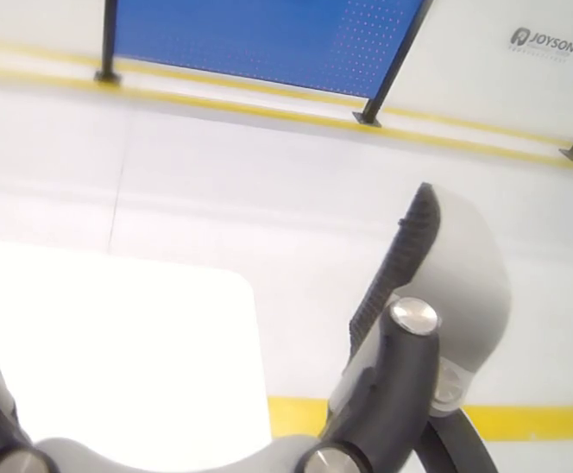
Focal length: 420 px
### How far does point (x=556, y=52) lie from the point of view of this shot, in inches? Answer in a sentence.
From the viewpoint of this photo, point (x=556, y=52) is 95.1 in away.

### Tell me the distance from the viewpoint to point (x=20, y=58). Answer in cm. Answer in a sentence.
From where the picture was taken, point (x=20, y=58) is about 173.3 cm away.

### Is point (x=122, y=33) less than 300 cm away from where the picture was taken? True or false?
True.

